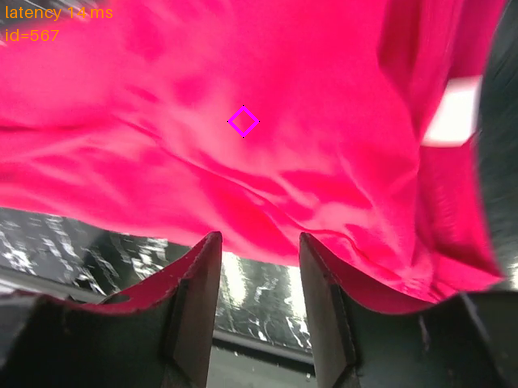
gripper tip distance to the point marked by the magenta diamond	2.6 inches
